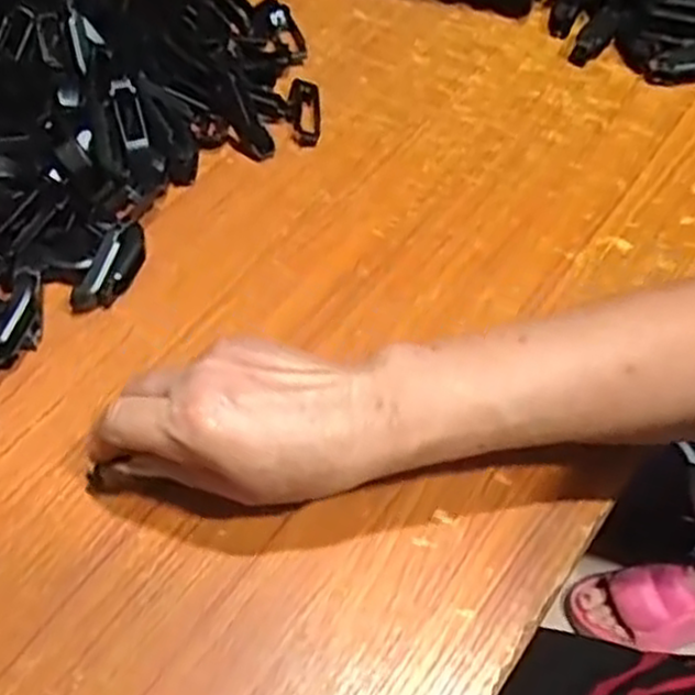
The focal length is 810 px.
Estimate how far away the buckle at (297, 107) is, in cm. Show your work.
Endpoints: (302, 79), (302, 147)
Actual size: about 4.6 cm
Size in the image = 147 - 79 = 68 px
Depth = focal length * actual size / size in the image = 810 * 4.6 / 68 = 54.8 cm
